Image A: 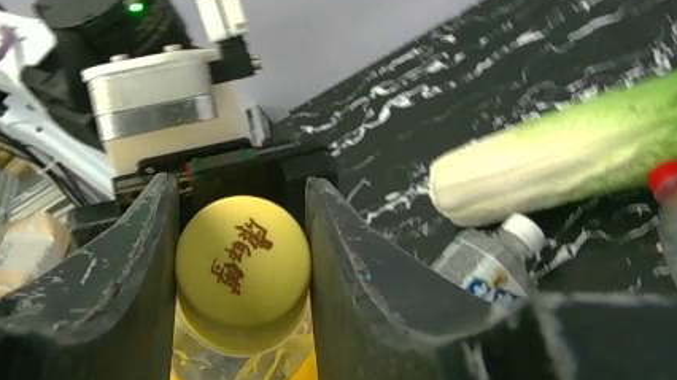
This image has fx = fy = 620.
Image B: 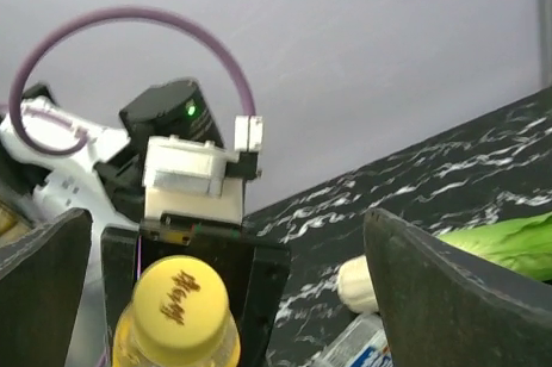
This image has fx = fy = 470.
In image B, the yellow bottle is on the left.
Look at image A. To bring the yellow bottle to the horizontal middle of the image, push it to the right.
